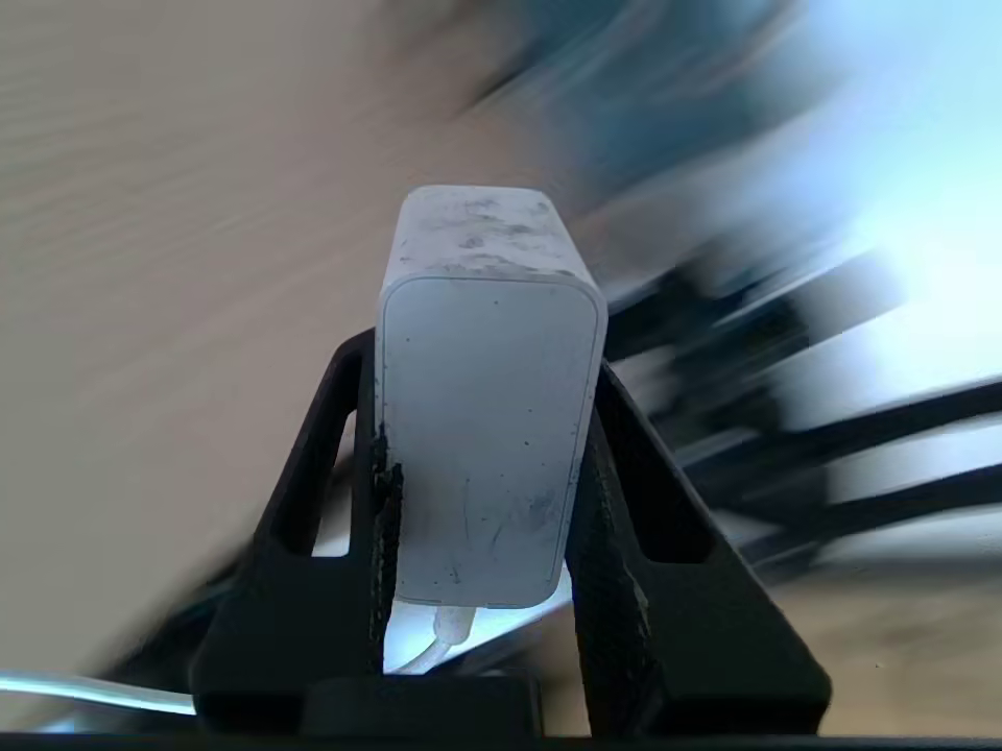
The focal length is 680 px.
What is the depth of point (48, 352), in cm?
36.9
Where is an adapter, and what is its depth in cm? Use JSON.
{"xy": [486, 417], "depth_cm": 9.2}
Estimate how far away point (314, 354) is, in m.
0.524
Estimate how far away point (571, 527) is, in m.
0.101
